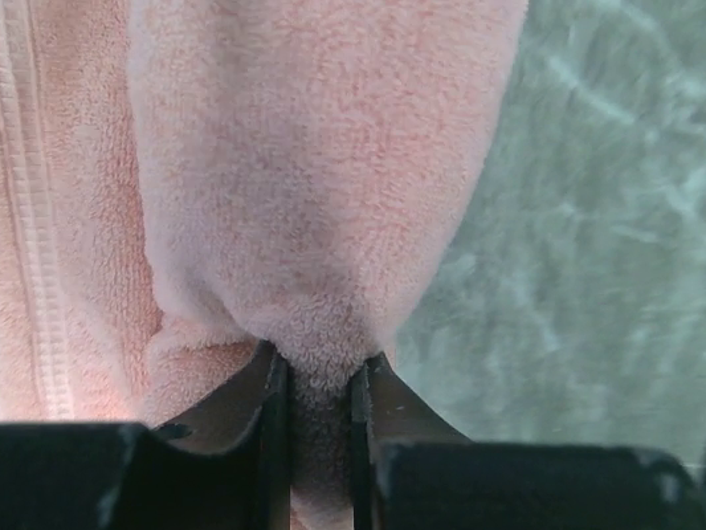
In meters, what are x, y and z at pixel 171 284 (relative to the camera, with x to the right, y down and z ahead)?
(-0.050, 0.005, 0.141)

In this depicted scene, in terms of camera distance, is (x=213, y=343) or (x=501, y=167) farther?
(x=501, y=167)

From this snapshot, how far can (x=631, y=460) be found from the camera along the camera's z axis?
32 mm

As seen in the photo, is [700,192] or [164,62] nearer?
[164,62]

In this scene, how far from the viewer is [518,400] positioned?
210mm

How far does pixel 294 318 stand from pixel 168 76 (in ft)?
0.214

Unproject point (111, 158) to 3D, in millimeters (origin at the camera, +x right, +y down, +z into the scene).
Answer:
(-71, -31, 153)

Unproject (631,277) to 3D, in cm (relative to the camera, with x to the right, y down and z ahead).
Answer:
(10.9, 0.5, 20.2)

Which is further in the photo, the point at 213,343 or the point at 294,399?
the point at 213,343

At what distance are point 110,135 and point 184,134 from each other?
0.040m

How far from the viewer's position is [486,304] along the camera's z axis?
0.638ft

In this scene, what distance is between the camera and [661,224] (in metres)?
0.197

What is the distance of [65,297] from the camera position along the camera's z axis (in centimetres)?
16.4

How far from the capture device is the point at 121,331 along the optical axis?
16.3cm

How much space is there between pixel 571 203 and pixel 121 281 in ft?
0.513

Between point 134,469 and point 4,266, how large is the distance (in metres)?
0.156

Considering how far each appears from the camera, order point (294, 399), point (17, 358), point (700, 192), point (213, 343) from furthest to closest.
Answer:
1. point (700, 192)
2. point (17, 358)
3. point (213, 343)
4. point (294, 399)

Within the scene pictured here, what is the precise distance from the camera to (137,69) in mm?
132

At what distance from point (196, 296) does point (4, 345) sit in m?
0.082

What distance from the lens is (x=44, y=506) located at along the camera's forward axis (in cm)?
3.0

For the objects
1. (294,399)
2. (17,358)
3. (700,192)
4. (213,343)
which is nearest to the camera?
(294,399)

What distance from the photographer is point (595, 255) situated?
196 mm

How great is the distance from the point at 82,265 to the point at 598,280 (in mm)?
183
